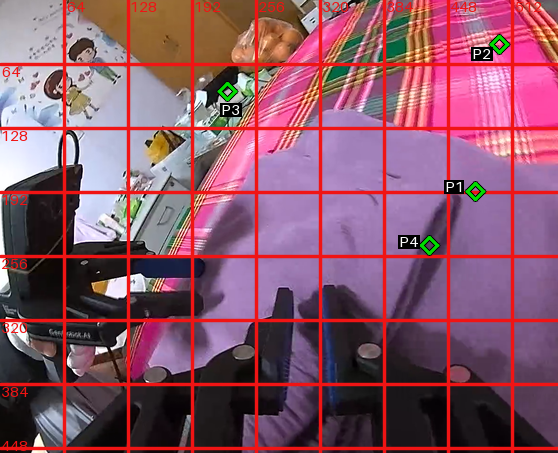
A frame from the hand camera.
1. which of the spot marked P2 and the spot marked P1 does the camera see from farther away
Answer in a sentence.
Checking the spot marked P2 against the spot marked P1, the farther from the camera turns out to be the spot marked P2.
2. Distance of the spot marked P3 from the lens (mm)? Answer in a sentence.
The spot marked P3 is at a depth of 1104 mm.
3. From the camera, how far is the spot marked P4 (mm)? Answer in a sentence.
The range from the camera to the spot marked P4 is 106 mm.
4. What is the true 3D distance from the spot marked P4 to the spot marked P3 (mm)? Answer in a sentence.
The distance separating the spot marked P4 and the spot marked P3 is roughly 1184 mm.
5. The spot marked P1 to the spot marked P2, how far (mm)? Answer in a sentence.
The direct distance between the spot marked P1 and the spot marked P2 works out to 163 mm.
